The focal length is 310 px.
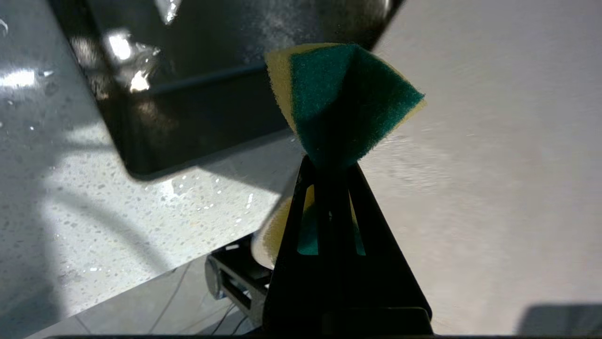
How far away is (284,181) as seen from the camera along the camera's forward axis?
1.066 feet

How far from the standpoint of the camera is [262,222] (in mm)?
336

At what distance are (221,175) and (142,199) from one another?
0.226ft

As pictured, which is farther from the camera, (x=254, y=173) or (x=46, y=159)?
(x=254, y=173)

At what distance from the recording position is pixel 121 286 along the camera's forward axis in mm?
281

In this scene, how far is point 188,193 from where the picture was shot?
0.277 m

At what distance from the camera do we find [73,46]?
0.652 ft

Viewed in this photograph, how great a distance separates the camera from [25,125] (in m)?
0.200

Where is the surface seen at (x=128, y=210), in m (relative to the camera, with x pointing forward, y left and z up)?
(0.256, 0.145, -0.030)

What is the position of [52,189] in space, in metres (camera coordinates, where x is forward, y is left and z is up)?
(0.221, 0.181, -0.011)

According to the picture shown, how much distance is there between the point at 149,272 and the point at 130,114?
152 millimetres

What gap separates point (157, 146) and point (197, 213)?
75 millimetres

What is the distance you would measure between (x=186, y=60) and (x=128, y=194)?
120 mm

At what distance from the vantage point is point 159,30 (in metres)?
0.228

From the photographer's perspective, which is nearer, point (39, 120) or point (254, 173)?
point (39, 120)

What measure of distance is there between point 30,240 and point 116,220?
0.056 m

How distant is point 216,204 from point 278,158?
75mm

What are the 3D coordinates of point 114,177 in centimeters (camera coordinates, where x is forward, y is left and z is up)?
(23.9, 14.7, -0.2)

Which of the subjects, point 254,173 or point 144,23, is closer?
point 144,23

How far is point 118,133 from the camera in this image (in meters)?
0.231

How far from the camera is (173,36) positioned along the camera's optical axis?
23.6 cm
